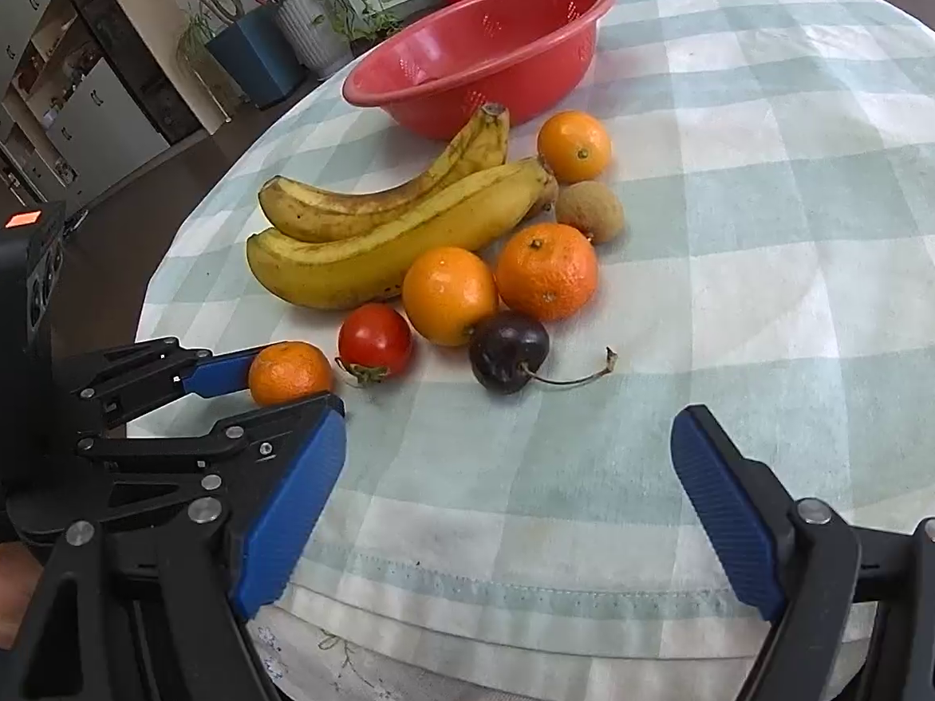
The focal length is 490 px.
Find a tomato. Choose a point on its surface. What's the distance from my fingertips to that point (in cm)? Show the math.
Where the fingertips would meet: pixel (509, 415), depth ≈ 12.9 cm
Tomato: pixel (376, 340), depth ≈ 18.7 cm
Ahead = object depth − fingertip depth = 18.7 − 12.9 = 5.8 cm
Right of the fingertips ≈ -5.2 cm
Down from the fingertips ≈ -1.3 cm
Total distance = √(ahead² + right² + down²) = √(5.8² + (-5.2)² + (-1.3)²) = 7.9 cm
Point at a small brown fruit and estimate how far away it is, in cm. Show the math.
Pixel: (589, 207)
Edges: (561, 191), (622, 229)
Size in pixels = √((622 − 561)² + (229 − 191)²) = 72 px
True size ≈ 3.0 cm
Depth = focal length × true size ÷ size in pixels = 490 × 3.0 ÷ 72 = 20.4 cm
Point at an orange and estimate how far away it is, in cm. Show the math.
Pixel: (447, 290)
Edges: (415, 329), (480, 259)
Size in pixels = √((480 − 415)² + (329 − 259)²) = 96 px
True size ≈ 3.7 cm
Depth = focal length × true size ÷ size in pixels = 490 × 3.7 ÷ 96 = 18.9 cm
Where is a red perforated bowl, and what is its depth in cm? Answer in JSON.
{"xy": [541, 17], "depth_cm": 34.8}
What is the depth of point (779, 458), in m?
0.12
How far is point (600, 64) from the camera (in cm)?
31.9
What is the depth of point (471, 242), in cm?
20.4
